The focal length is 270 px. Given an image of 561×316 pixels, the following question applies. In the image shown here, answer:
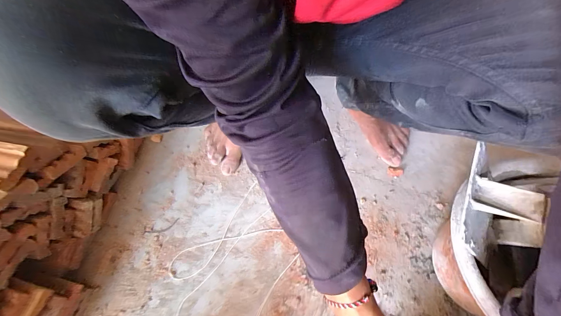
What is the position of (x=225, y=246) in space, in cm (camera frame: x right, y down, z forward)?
(-9.8, 15.8, 48.2)

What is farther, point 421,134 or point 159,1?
point 421,134

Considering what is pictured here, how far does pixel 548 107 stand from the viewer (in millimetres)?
208

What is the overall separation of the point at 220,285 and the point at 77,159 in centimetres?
30.1

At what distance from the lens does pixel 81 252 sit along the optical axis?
441 millimetres

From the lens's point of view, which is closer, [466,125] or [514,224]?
[466,125]

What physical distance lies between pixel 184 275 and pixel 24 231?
230 mm

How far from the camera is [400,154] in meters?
0.519

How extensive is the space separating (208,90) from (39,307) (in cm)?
37.3

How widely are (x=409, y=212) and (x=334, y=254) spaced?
307 mm

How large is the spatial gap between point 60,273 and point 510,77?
600 millimetres

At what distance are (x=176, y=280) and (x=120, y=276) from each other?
9.7 cm

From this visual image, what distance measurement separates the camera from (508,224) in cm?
35.2

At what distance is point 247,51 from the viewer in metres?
0.201

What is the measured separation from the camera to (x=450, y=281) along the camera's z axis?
1.315 ft

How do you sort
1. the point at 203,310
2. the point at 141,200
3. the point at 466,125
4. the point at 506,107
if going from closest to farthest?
the point at 506,107 → the point at 466,125 → the point at 203,310 → the point at 141,200

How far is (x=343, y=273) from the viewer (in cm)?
25.2

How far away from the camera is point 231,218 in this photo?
1.654ft

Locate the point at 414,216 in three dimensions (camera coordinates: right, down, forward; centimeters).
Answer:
(24.6, 10.7, 49.5)

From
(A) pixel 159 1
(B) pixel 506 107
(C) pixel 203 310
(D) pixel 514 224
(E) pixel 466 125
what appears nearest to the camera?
(A) pixel 159 1

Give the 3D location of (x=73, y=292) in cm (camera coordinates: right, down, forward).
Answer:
(-31.3, 20.4, 40.9)

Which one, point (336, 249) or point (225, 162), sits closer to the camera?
point (336, 249)

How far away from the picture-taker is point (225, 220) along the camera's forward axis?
502mm
